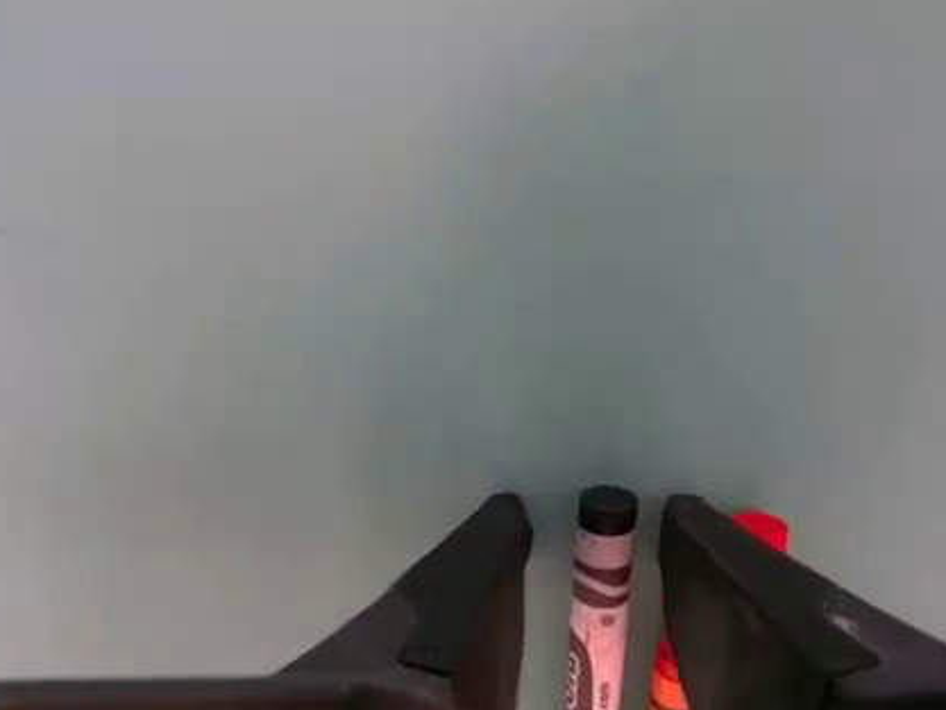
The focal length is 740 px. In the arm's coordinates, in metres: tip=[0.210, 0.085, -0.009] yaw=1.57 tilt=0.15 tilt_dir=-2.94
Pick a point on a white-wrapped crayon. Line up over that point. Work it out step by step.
White-wrapped crayon: at (597, 636)
Where the gripper would land: (590, 531)
Gap right in the image: about 0.001 m
Gap up in the image: about -0.013 m
Image right, in the arm's axes = (cos(yaw), sin(yaw)) = (cos(1.57), sin(1.57)) = (0.001, 1.000)
Image up, in the arm's axes = (-sin(yaw), cos(yaw)) = (-1.000, 0.001)
Move = gap right * image right + gap up * image up = 0.001 * (0.001, 1.000) + (-0.013) * (-1.000, 0.001) = (0.013, 0.001) m
Target = tip + move = (0.210, 0.085) + (0.013, 0.001) = (0.223, 0.086) m
Distance to move = sqrt(0.013^2 + 0.001^2) = 0.013 m
Already lined up (within 0.02 m)? 0.013 < 0.02, so yes
